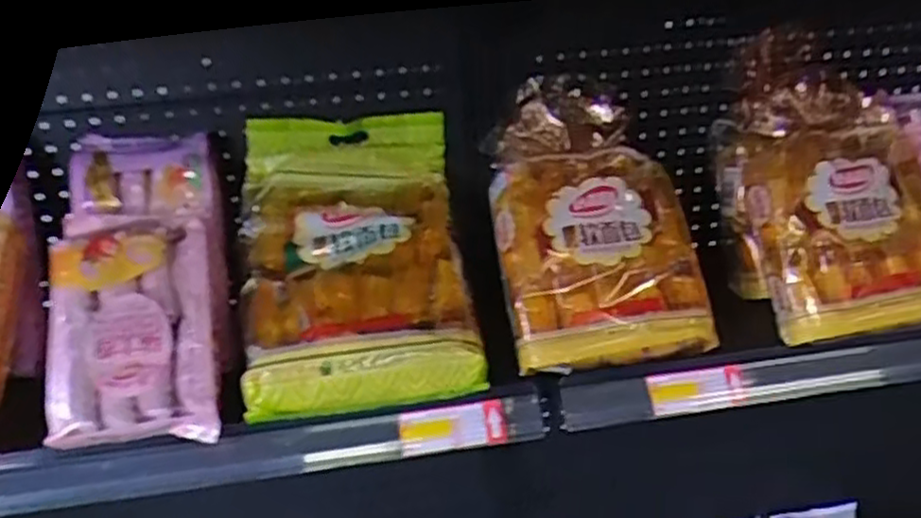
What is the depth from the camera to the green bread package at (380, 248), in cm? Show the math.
Opposite edges: (365, 119), (365, 411)
Real size across the view ≈ 29.1 cm
Size in pixels = 411 − 119 = 292 px
Focal length ≈ 740 px
Distance from the camera = focal length × real size / size in pixels = 740 × 29.1 / 292 = 73.7 cm
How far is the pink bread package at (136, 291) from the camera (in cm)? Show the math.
Opposite edges: (142, 137), (136, 439)
Real size across the view ≈ 28.3 cm
Size in pixels = √((142 − 136)² + (439 − 137)²) = 302 px
Distance from the camera = focal length × real size / size in pixels = 740 × 28.3 / 302 = 69.3 cm
